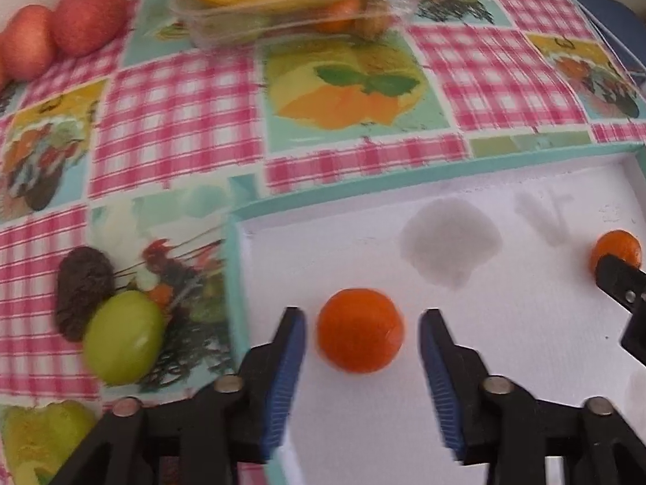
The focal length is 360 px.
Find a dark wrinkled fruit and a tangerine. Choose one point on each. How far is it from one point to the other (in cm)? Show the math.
Dark wrinkled fruit: pixel (84, 274), depth ≈ 14.1 cm
Tangerine: pixel (360, 326), depth ≈ 14.0 cm
Difference across the image ≈ 14.3 cm
Depth difference = 14.1 - 14.0 = 0.1 cm
Total distance = sqrt(difference across the image^2 + depth difference^2) = sqrt(14.3^2 + 0.1^2) = 14.3 cm
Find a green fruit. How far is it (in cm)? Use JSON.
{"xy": [122, 340], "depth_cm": 13.1}
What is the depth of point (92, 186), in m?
0.184
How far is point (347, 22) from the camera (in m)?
0.232
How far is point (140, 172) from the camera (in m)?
0.189
